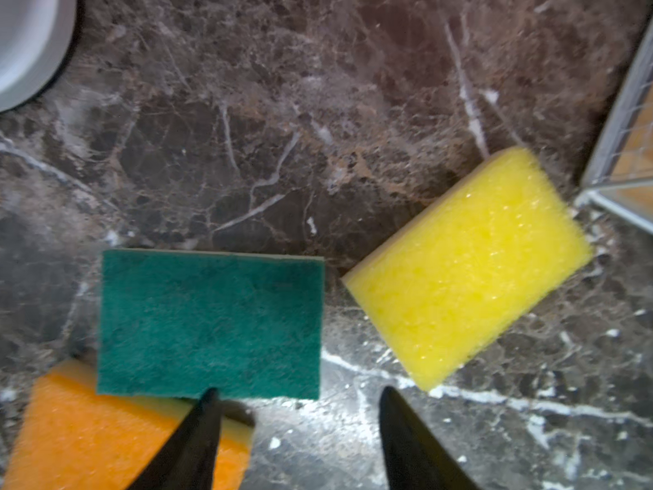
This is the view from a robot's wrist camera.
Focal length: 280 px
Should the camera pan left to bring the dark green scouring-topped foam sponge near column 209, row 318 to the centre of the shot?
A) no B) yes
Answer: B) yes
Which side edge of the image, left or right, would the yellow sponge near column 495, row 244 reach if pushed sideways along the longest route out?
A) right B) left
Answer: B) left
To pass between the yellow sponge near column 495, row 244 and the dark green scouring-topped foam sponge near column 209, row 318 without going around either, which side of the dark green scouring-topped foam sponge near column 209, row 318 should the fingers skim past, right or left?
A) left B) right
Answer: B) right
